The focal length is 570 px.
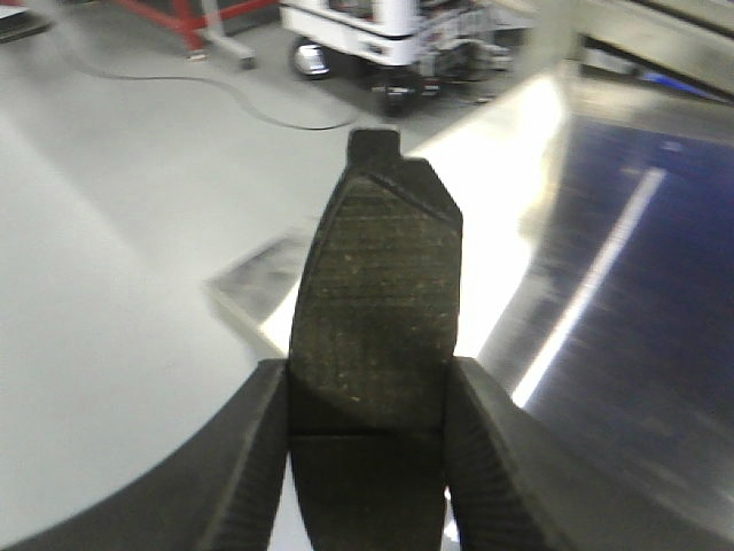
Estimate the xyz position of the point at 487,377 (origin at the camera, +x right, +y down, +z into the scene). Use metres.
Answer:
(0.024, 0.024, 0.112)

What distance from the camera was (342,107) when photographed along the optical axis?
7.763 feet

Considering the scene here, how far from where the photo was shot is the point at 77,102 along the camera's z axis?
2.562 meters

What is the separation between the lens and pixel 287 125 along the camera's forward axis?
7.512 ft

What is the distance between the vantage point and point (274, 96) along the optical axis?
2488 mm

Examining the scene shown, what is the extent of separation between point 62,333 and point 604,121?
146.4cm

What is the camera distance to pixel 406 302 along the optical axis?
117 mm

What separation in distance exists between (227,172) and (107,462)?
1.118 m

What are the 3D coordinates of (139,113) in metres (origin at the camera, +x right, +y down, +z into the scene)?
(-0.967, -0.621, 2.447)

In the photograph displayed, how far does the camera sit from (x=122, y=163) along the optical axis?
2.155 m

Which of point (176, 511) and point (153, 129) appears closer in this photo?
point (176, 511)

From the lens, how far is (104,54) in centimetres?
295.9

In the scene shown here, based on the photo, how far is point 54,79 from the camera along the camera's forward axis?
277.1cm

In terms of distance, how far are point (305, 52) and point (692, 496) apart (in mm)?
2483

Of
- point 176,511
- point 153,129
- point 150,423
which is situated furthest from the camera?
point 153,129

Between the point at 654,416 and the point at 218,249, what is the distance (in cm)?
156.1

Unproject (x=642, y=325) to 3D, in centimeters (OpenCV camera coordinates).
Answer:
(17.6, 4.3, 36.2)

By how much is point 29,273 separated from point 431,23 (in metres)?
1.606

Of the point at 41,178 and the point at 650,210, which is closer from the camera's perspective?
the point at 650,210

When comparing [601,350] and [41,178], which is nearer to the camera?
[601,350]

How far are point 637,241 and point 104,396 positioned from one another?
1.298m

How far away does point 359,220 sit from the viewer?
113 mm

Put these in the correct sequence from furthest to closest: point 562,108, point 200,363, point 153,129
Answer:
1. point 153,129
2. point 200,363
3. point 562,108
